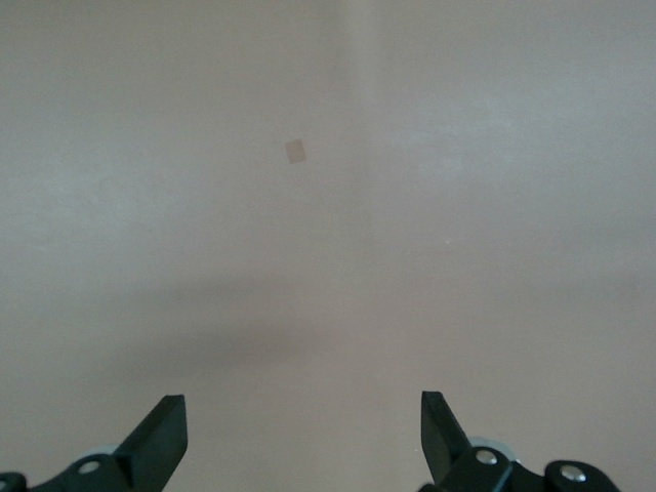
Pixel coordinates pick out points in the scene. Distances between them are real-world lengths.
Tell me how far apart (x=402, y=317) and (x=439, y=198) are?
17.4 cm

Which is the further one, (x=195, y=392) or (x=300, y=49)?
(x=195, y=392)

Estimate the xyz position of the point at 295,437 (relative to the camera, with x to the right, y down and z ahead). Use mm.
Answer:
(-53, 281, 594)

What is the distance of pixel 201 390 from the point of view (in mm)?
587

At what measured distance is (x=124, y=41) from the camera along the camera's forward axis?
524mm

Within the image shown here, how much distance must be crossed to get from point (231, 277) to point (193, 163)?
166mm

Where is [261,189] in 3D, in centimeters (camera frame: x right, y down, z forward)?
(-9.5, -8.4, 54.6)

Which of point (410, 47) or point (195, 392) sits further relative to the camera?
point (195, 392)

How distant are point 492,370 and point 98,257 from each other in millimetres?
589

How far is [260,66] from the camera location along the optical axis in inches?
20.65

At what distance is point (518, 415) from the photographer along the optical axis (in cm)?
58.2

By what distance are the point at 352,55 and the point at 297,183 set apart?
18.2 cm

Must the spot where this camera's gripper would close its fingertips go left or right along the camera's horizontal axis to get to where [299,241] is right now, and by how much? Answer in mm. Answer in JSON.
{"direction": "left", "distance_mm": 33}

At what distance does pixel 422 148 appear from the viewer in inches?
21.05

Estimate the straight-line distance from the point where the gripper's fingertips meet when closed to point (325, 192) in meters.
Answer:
0.407

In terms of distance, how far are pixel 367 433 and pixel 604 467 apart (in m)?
0.358

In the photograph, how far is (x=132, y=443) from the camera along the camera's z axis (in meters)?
0.116

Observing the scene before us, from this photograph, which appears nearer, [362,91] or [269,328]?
[362,91]

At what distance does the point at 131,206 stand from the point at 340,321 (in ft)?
1.100

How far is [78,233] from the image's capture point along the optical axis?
559 millimetres

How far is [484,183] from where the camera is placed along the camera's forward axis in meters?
0.539

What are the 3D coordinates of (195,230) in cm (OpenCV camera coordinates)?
(-19.0, -2.8, 55.5)

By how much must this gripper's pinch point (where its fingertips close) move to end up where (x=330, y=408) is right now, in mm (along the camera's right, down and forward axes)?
(9, 172, 423)

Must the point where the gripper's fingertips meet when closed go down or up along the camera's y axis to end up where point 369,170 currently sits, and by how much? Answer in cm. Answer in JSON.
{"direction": "up", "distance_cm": 17.1}

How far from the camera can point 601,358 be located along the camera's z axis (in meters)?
0.568
